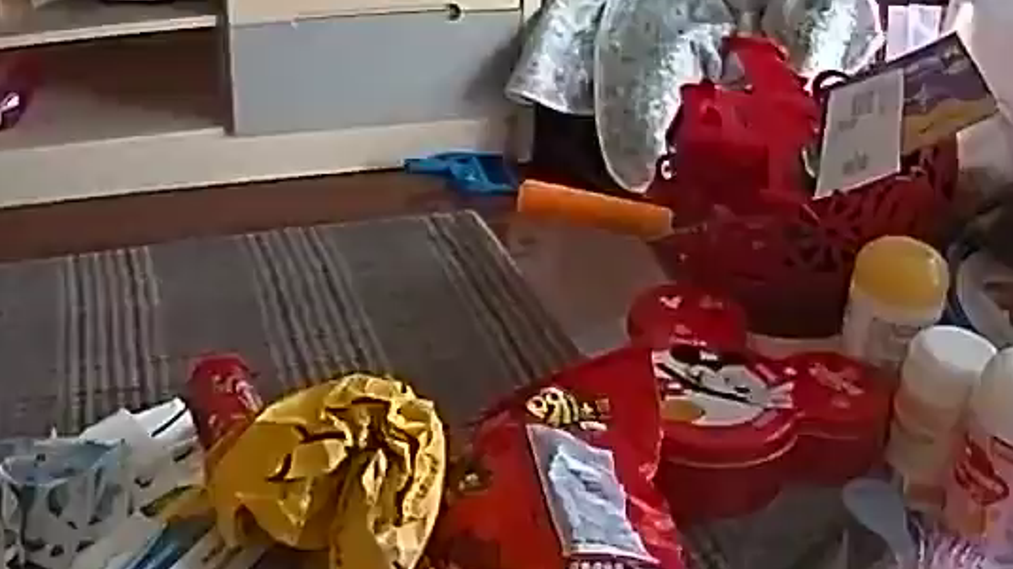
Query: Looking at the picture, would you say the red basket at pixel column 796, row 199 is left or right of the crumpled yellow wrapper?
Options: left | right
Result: right
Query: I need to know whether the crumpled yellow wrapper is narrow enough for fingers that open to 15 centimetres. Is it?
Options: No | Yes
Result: Yes
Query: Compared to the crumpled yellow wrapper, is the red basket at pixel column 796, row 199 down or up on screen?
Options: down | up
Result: up
